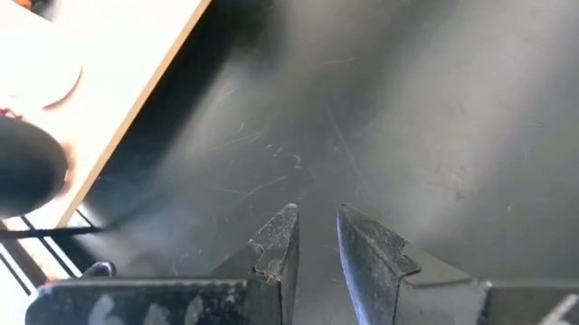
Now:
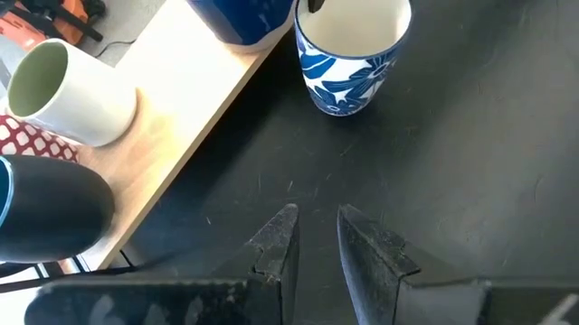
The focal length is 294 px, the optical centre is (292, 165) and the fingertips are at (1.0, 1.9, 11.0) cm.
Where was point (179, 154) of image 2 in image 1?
[120, 120]
